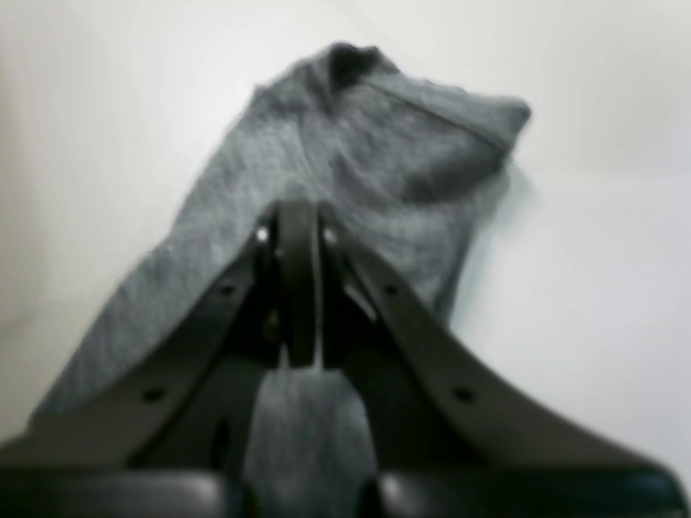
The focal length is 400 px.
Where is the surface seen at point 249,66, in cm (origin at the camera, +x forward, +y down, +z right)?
(28.4, -14.1, -7.1)

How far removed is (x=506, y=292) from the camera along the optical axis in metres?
0.21

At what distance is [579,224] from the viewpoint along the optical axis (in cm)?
23.3

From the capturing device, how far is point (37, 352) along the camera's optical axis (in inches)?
7.62

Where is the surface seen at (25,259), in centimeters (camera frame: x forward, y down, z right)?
(21.5, 0.0, -18.8)

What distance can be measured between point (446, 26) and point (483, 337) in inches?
9.32

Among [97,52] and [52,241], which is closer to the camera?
[52,241]

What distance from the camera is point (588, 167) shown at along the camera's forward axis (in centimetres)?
25.0

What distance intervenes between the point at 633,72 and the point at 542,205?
134 millimetres

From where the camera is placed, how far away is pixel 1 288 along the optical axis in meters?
0.21

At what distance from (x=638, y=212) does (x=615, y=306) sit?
6.3 centimetres

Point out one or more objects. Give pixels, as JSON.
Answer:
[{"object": "grey knit", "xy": [368, 144]}]

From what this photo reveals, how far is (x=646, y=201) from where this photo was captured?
241 mm

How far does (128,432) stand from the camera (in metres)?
0.05

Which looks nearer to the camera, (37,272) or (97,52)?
(37,272)

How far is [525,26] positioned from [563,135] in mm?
104

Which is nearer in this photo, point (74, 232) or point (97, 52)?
point (74, 232)

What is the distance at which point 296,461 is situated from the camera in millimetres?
164
